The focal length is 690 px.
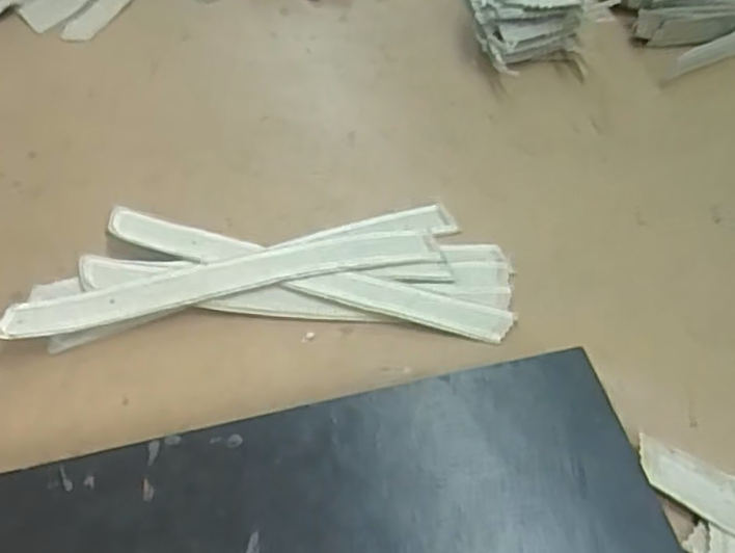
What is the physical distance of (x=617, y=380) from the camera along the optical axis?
27.9cm

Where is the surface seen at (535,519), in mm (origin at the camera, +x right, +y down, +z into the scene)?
(55, 80, 226)

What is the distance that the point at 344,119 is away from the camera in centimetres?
38.7

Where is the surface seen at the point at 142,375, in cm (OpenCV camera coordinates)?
(-9.3, 4.1, 28.3)

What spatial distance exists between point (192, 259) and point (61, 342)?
6.5 centimetres

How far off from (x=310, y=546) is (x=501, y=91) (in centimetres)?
27.9

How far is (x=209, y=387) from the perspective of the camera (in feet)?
0.924

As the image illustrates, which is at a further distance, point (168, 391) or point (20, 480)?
point (168, 391)

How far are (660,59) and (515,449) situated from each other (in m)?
0.291

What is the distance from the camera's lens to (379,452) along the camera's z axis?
0.788 ft

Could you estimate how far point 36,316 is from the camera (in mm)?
289

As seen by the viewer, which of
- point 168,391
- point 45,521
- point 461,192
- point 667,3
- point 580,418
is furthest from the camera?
point 667,3

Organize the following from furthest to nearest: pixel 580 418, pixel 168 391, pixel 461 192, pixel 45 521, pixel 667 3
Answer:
pixel 667 3 → pixel 461 192 → pixel 168 391 → pixel 580 418 → pixel 45 521

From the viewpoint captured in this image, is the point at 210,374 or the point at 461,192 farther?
the point at 461,192

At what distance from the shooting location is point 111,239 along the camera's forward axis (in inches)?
12.82

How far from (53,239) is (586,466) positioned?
0.847 feet

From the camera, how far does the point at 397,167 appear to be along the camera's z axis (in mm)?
366

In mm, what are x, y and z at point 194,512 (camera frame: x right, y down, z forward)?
(-58, 79, 229)

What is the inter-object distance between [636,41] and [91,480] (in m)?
0.387

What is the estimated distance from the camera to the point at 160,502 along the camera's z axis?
23.1 cm

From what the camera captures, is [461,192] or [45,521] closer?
[45,521]

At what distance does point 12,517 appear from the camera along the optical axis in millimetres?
227

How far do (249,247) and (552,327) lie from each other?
139 millimetres
